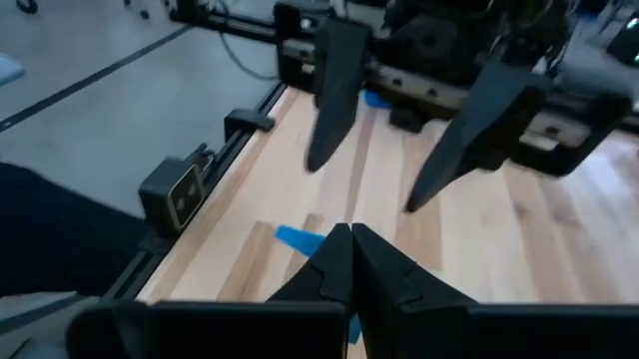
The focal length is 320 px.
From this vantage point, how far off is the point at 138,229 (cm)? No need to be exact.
55 cm

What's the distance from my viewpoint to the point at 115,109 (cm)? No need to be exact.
179 cm

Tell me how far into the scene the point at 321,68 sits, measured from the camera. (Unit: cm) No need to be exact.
18 cm

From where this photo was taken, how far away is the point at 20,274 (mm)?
442 mm

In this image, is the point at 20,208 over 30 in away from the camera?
No

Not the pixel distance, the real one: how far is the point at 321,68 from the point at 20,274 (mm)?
524 mm

